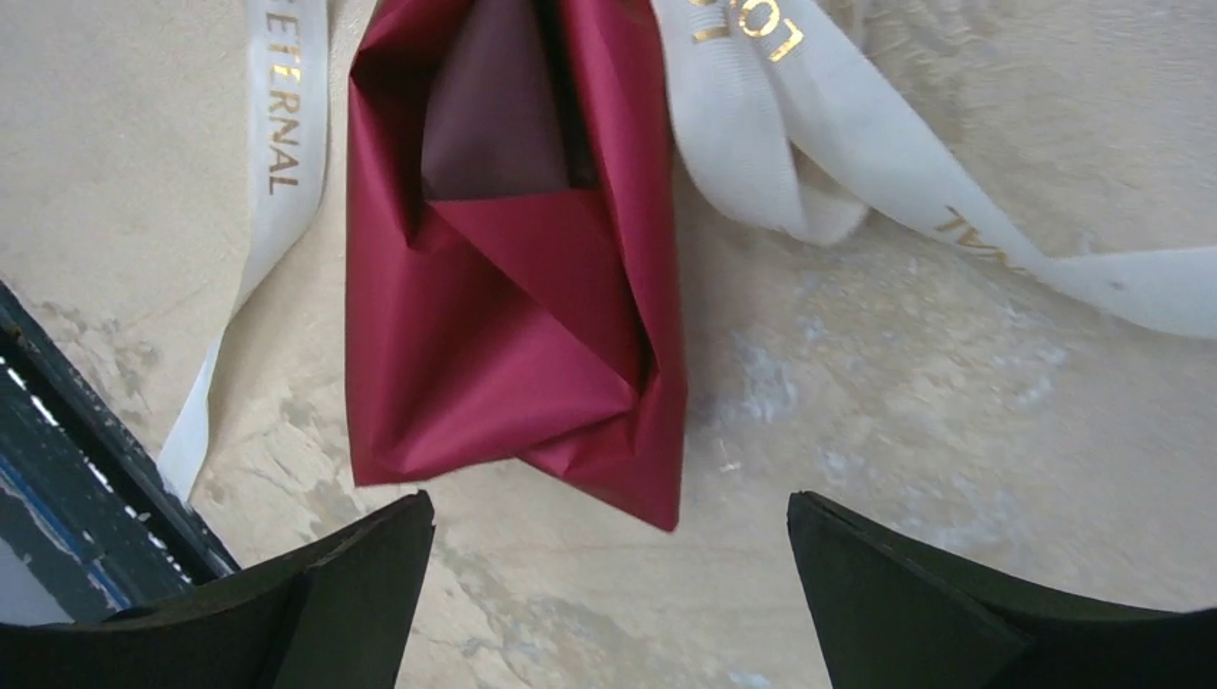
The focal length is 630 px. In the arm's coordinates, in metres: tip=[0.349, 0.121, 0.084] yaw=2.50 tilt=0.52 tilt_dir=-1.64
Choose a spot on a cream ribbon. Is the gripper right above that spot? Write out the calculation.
Cream ribbon: at (289, 115)
Going straight down, the gripper lands at: (637, 458)
Gap right in the image: about -0.149 m
Gap up in the image: about 0.094 m
Image right, in the arm's axes = (cos(yaw), sin(yaw)) = (cos(2.50), sin(2.50)) = (-0.801, 0.598)
Image up, in the arm's axes = (-sin(yaw), cos(yaw)) = (-0.598, -0.801)
Move = gap right * image right + gap up * image up = -0.149 * (-0.801, 0.598) + 0.094 * (-0.598, -0.801) = (0.063, -0.164) m
New position = tip + move = (0.349, 0.121) + (0.063, -0.164) = (0.412, -0.043) m
Distance to move = sqrt(0.063^2 + (-0.164)^2) = 0.176 m
Lined up (within 0.02 m)? 0.176 >= 0.02, so no
